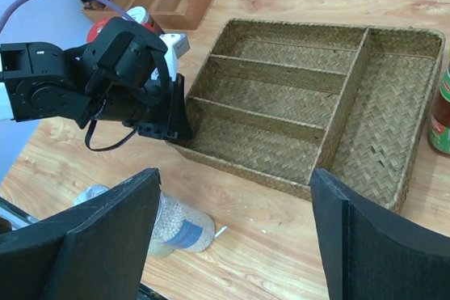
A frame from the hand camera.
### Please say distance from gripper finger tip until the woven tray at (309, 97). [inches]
Roughly 16.7 inches.

